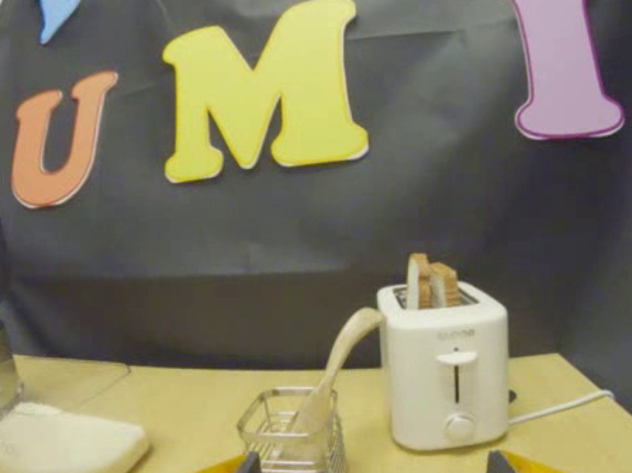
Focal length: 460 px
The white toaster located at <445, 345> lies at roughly 41 cm from the camera.
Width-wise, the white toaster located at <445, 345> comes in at 12 cm.
